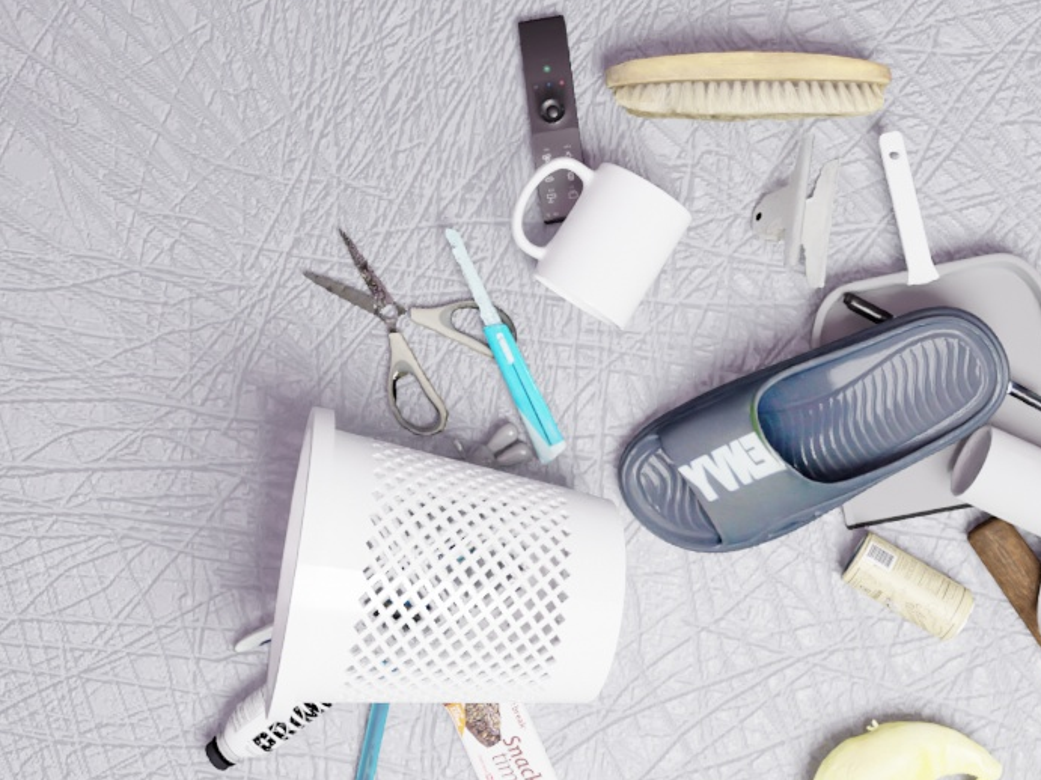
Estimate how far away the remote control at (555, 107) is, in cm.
99.6
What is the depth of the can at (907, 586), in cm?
91.5
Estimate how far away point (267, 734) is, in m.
0.94
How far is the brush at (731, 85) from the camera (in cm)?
95.6
